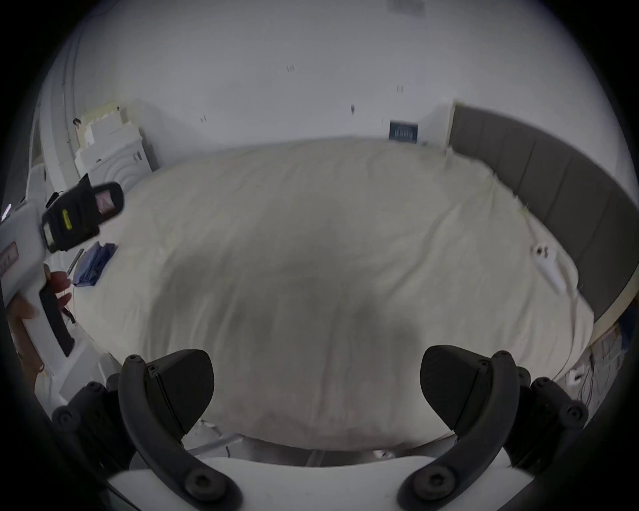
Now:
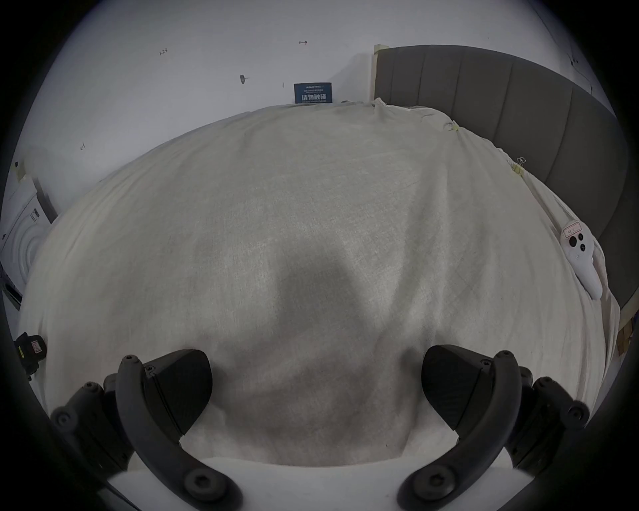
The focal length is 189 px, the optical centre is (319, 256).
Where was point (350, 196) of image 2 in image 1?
[418, 205]
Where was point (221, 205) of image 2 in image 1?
[366, 195]
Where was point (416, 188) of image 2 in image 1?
[446, 208]
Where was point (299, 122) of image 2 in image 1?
[395, 160]
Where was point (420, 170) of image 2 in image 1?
[452, 202]
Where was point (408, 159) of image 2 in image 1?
[449, 196]
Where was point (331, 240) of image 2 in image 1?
[409, 216]
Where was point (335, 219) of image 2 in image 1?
[411, 210]
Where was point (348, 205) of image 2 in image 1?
[417, 208]
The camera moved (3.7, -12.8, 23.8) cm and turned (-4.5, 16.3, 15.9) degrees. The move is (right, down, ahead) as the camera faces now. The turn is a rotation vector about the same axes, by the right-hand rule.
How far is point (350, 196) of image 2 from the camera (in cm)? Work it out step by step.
Same point in image 1: (418, 205)
Lens distortion: too large to triangulate
Estimated depth ~ 15.4 cm
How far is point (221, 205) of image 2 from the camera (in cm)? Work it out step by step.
Same point in image 1: (366, 195)
Lens distortion: too large to triangulate
Estimated depth ~ 15.5 cm
